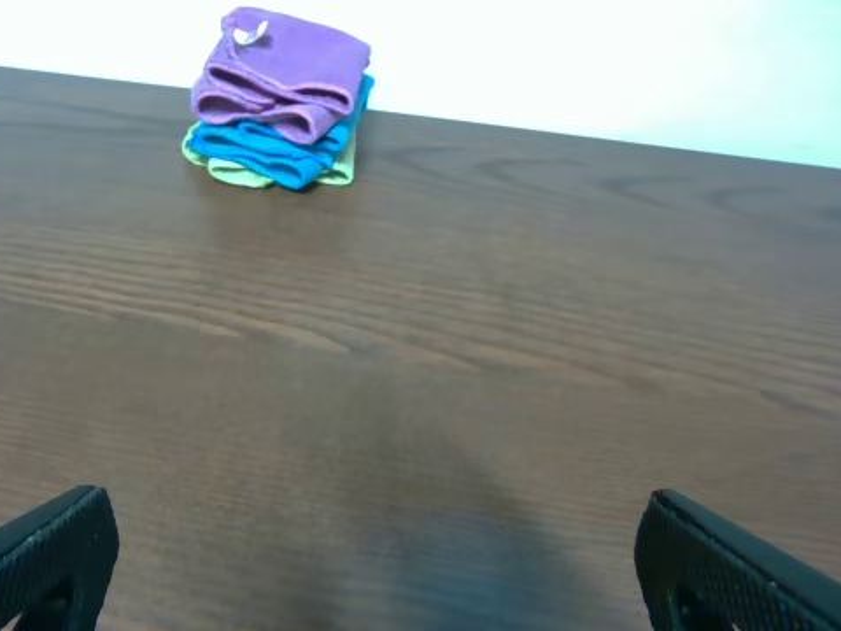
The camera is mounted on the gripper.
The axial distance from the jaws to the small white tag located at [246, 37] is 38 centimetres.
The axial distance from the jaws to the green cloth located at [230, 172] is 38 centimetres.
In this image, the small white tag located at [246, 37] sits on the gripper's left.
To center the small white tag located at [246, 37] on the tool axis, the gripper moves 9 centimetres to the left and 7 centimetres up.
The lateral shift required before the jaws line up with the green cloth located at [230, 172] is 11 centimetres to the left.
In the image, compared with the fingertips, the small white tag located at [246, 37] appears higher.
